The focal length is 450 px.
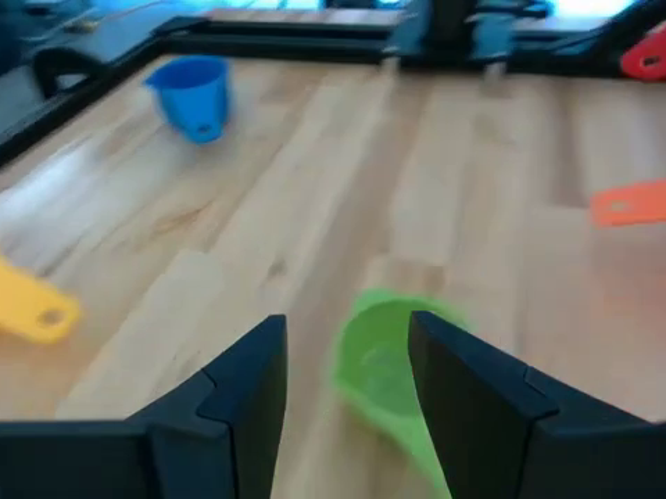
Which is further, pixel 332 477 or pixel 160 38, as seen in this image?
pixel 160 38

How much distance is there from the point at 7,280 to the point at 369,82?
391 mm

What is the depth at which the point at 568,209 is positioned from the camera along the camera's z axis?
12.72 inches

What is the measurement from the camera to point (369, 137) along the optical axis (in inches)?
16.08

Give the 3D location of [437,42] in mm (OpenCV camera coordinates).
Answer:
(111, -222, 490)

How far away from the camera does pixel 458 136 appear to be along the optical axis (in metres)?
0.404

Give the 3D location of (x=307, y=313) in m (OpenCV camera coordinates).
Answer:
(-0.016, 0.038, 0.268)

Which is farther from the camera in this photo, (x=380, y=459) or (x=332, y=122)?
(x=332, y=122)

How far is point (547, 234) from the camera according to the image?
30.6cm

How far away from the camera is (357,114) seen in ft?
1.452

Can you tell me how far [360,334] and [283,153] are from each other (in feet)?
0.727

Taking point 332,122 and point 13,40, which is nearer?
point 332,122

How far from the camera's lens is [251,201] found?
1.147ft

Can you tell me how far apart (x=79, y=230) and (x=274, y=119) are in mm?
210

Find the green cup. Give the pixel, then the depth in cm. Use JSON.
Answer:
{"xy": [382, 363], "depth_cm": 23.2}

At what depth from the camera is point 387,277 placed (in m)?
0.286

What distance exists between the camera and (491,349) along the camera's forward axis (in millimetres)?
84

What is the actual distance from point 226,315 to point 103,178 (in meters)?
0.207
